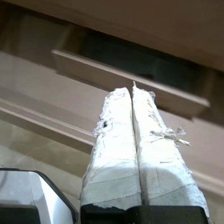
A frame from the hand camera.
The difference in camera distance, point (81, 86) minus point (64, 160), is -0.186 m.
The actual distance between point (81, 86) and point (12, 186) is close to 0.348 m.
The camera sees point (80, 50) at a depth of 0.726 m.
